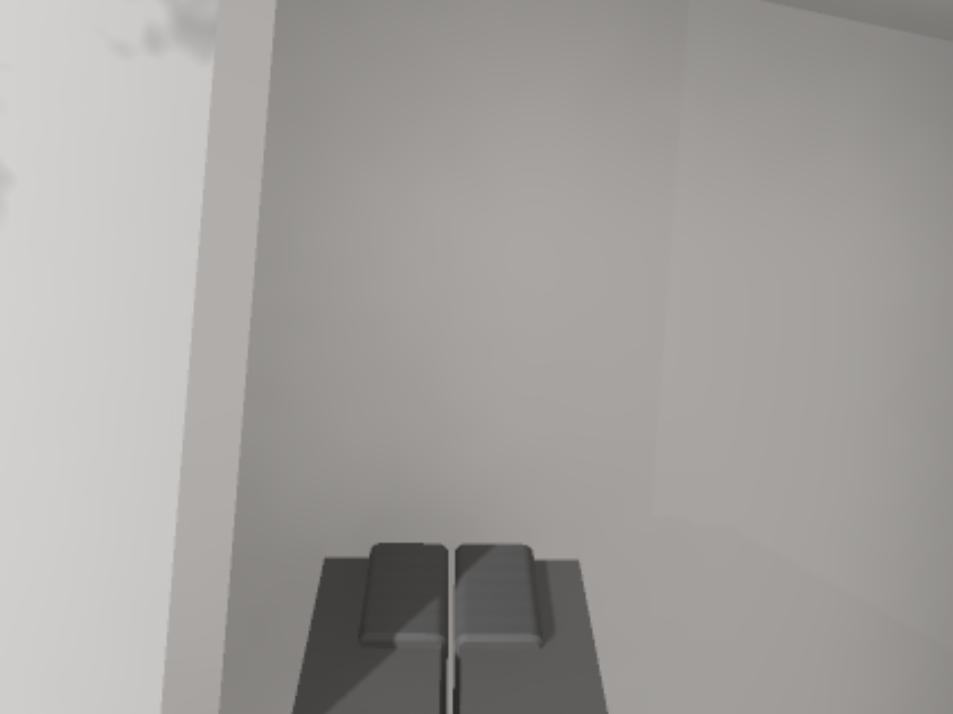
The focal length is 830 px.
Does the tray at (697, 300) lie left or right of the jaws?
Right.
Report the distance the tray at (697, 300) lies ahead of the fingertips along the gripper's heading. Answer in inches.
1.5 inches.
